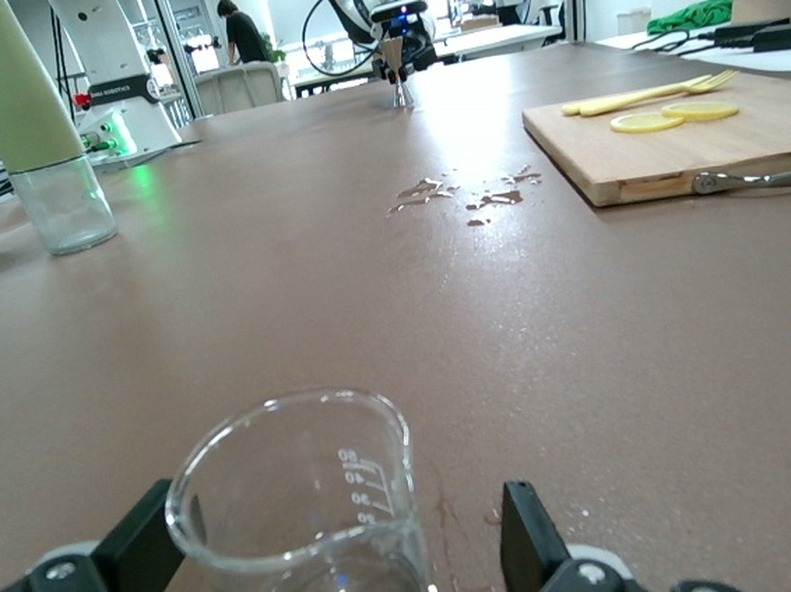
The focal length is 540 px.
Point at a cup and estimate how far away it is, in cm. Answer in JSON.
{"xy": [292, 500], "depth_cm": 17.1}
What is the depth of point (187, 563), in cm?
16.3
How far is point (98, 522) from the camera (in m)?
0.186
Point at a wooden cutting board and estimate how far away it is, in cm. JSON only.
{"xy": [777, 134], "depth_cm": 37.1}
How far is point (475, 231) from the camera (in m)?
0.367
